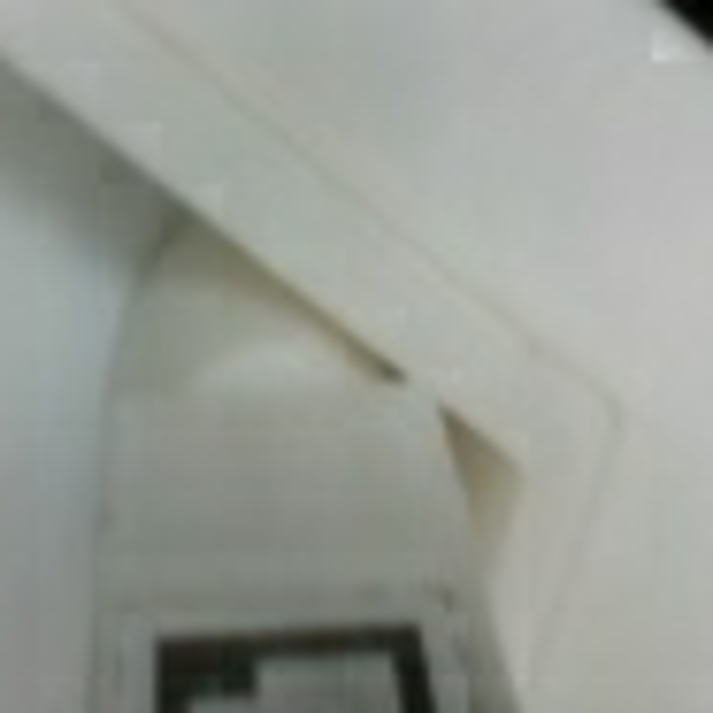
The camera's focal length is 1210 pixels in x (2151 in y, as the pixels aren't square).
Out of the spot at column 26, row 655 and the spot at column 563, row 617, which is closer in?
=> the spot at column 563, row 617
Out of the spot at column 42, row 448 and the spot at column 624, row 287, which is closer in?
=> the spot at column 624, row 287
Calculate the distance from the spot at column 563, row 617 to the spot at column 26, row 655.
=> ~64 millimeters
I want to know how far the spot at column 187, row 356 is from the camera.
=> ~120 millimeters
